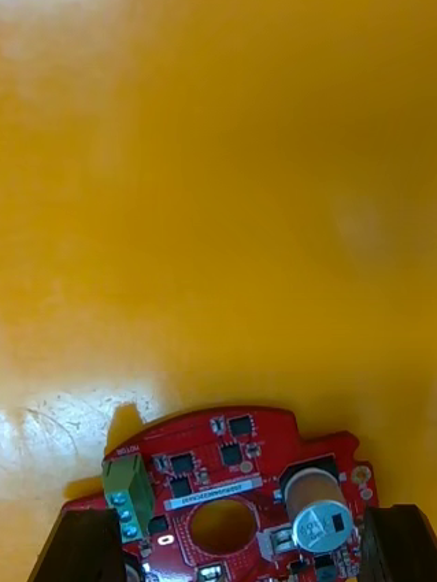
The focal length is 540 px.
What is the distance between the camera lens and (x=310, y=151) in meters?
0.120

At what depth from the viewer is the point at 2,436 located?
14.6cm

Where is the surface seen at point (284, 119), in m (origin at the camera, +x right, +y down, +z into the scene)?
(0.014, -0.038, 0.116)

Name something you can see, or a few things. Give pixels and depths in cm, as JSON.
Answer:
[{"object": "circuit board", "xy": [223, 530], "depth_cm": 16.0}]

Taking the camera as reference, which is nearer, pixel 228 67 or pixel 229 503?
pixel 228 67

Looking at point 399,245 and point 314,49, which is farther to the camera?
point 399,245

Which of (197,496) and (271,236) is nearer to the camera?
(271,236)

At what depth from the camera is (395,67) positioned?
113 mm

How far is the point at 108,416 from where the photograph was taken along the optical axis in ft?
0.480

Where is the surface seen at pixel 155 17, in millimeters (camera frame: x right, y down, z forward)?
(-13, -55, 106)

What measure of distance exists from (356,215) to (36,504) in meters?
0.120

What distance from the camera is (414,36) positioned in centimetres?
11.1

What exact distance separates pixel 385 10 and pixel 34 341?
110mm

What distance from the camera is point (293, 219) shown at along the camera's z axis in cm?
12.7

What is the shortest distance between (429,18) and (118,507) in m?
0.134

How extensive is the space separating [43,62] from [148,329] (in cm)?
6.5

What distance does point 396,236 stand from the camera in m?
0.131

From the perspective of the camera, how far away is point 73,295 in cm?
13.0
